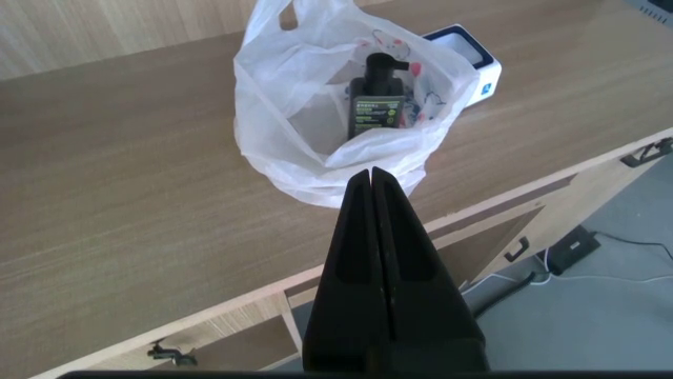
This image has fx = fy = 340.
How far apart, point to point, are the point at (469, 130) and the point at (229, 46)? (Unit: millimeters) 420
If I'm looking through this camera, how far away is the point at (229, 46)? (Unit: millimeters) 589
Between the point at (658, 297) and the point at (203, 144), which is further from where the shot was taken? point at (658, 297)
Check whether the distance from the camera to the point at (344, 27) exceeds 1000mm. Nope.
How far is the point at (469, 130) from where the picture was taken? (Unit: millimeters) 499
